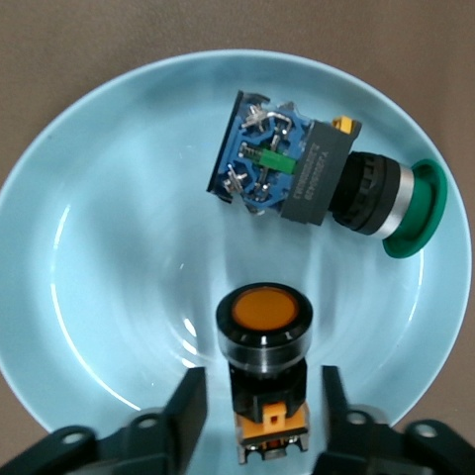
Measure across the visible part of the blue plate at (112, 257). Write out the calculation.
Physical size ≈ 18.1 cm
Edges: (1, 191), (459, 329)
Apparent size = √((459 − 1)² + (329 − 191)²) = 478 px
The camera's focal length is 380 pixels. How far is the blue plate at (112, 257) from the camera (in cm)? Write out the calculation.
Depth = focal length × physical size / apparent size = 380 × 18.1 / 478 = 14.4 cm
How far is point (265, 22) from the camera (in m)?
0.137
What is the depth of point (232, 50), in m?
0.117
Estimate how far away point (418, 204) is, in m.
0.135
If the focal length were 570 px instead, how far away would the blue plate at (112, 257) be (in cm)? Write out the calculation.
Depth = focal length × physical size / apparent size = 570 × 18.1 / 478 = 21.6 cm
